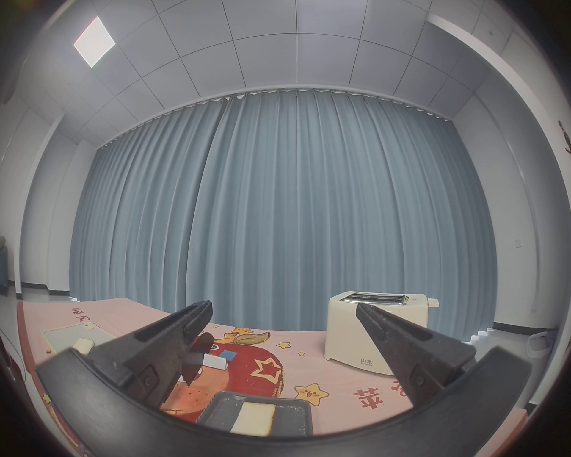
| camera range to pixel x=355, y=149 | 117.5 centimeters. |
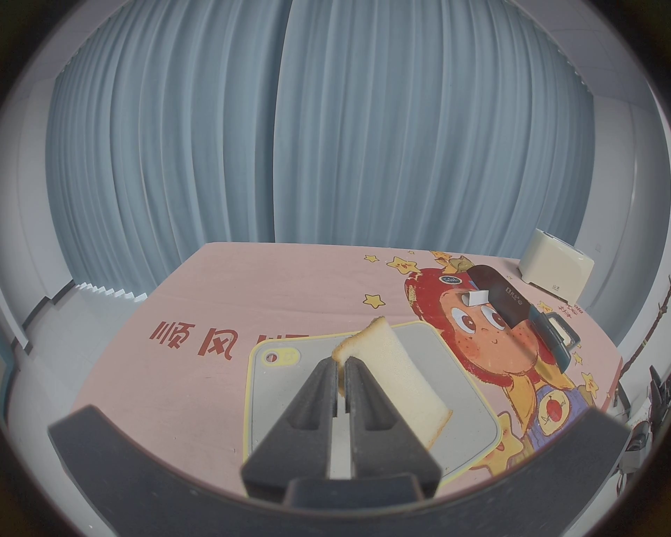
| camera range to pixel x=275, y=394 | 15.8 centimeters. |
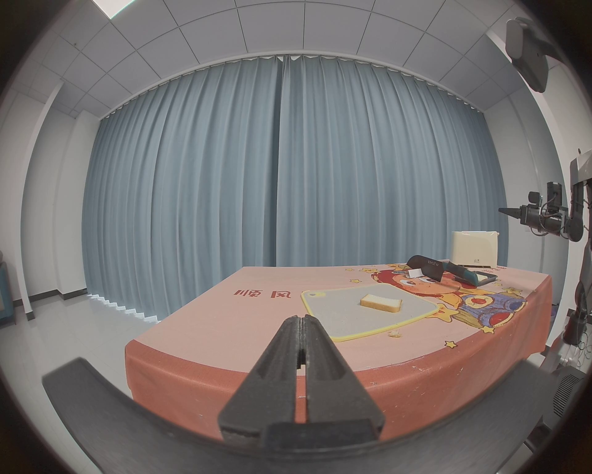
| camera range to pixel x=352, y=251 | 120.0 centimeters. |
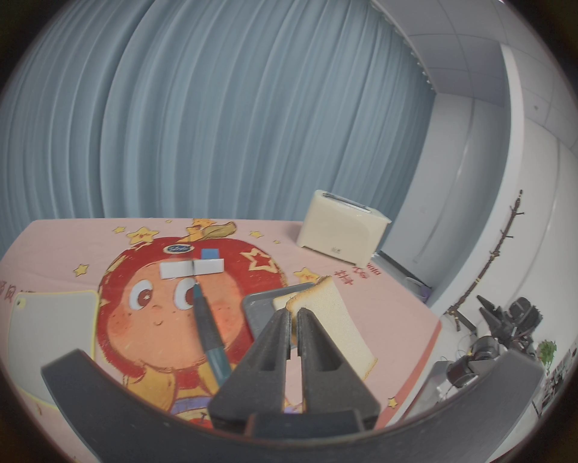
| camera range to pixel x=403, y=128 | 130.3 centimeters. |
